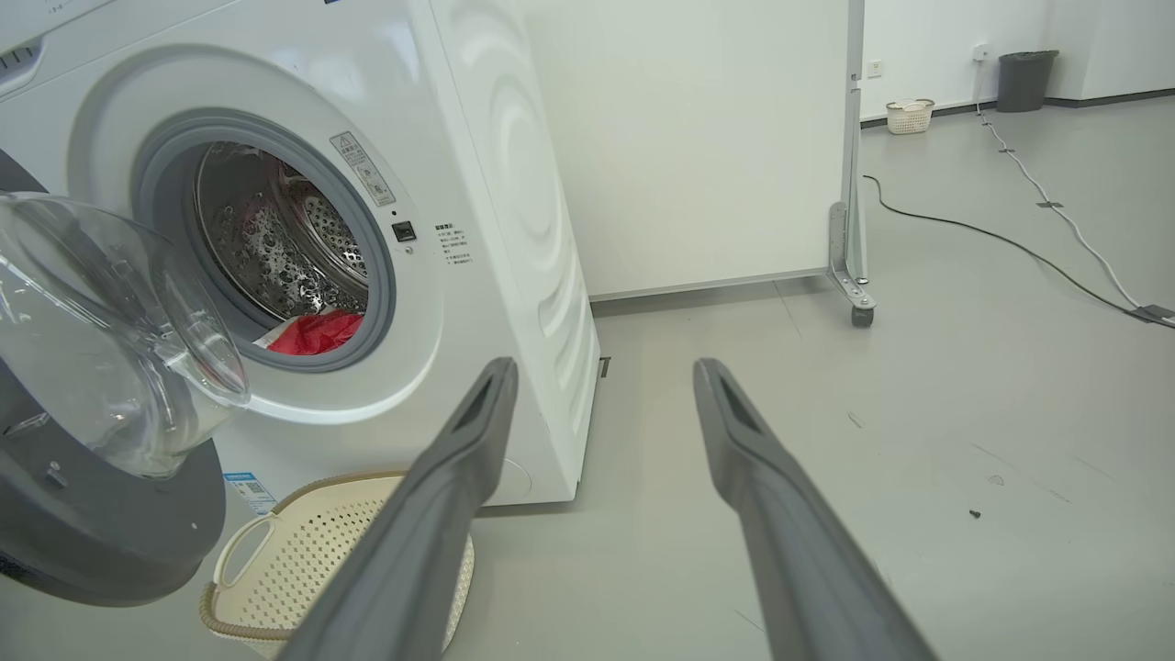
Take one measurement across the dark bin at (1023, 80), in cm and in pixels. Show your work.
Actual size ~ 24.6 cm
Opposite edges: (998, 79), (1047, 82)
Size in pixels = sqrt((1047 - 998)**2 + (82 - 79)**2) = 49 px
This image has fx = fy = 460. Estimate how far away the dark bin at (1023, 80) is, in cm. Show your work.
Depth = focal length * actual size / size in pixels = 460 * 24.6 / 49 = 230.9 cm
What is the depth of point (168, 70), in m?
0.443
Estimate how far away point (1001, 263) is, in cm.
111.0
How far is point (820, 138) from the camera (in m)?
0.941
